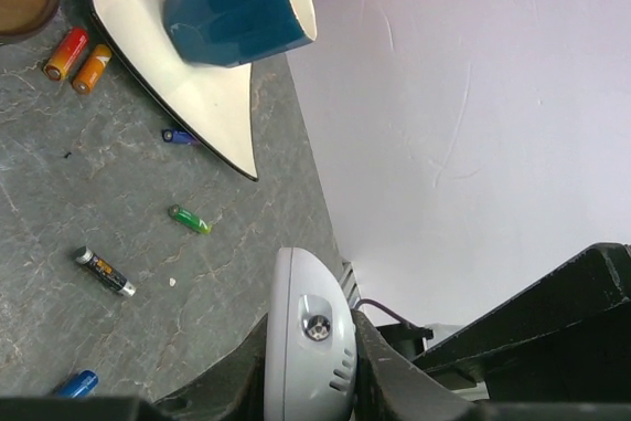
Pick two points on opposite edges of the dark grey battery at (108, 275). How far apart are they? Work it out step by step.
Physical size ≈ 4.2 cm
Opposite edges: (78, 251), (132, 294)
Size in pixels = sqrt((132 - 78)^2 + (294 - 251)^2) = 69 px
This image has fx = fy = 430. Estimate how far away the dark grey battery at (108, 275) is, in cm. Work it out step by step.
Depth = focal length * physical size / size in pixels = 430 * 4.2 / 69 = 26.2 cm
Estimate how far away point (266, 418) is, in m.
0.091
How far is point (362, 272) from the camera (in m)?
0.822
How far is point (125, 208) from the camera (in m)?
0.288
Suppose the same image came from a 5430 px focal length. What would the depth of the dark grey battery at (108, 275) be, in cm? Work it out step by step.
Depth = focal length * physical size / size in pixels = 5430 * 4.2 / 69 = 330.5 cm
